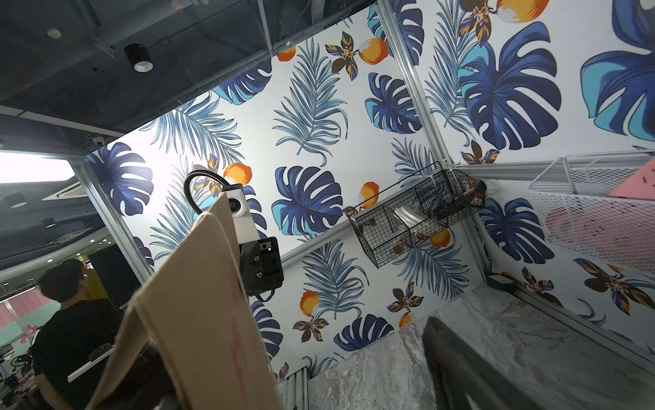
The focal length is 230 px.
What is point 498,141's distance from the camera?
22.16 inches

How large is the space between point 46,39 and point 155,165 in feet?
8.641

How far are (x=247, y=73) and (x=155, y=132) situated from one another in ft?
1.067

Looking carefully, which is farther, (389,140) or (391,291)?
(391,291)

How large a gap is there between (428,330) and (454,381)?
0.017 metres

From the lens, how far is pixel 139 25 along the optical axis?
1715mm

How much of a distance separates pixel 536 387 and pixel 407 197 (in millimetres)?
504

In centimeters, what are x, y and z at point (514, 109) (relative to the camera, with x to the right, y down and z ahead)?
(42.3, -18.1, 48.9)

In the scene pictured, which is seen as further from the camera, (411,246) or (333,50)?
(333,50)

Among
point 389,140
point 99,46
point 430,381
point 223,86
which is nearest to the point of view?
point 430,381

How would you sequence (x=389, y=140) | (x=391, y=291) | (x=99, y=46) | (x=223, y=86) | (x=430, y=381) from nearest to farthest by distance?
(x=430, y=381) < (x=223, y=86) < (x=389, y=140) < (x=391, y=291) < (x=99, y=46)

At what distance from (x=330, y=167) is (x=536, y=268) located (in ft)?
2.156

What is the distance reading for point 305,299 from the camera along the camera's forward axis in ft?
2.655

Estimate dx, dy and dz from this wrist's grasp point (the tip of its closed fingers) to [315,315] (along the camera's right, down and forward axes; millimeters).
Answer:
(-7, 333, 726)

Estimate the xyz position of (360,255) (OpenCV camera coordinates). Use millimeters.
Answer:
(152, 182, 814)

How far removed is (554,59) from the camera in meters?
0.387

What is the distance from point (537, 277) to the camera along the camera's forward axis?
66.4 centimetres

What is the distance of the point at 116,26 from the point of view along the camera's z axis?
1677 mm

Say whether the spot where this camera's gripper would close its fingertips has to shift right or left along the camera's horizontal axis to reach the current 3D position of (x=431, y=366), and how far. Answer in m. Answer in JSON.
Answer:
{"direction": "right", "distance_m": 0.045}

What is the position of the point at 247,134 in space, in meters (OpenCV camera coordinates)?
(-0.223, -0.194, 0.726)

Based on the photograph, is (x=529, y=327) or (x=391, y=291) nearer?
(x=529, y=327)

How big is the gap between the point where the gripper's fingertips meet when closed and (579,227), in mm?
473

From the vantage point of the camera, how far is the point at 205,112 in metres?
0.706

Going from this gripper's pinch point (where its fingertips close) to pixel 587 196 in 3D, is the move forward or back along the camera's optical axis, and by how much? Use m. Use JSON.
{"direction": "forward", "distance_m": 0.243}

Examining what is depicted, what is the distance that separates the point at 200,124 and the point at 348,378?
0.874 m

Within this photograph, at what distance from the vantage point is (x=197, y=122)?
706 mm

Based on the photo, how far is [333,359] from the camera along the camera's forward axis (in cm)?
84.7
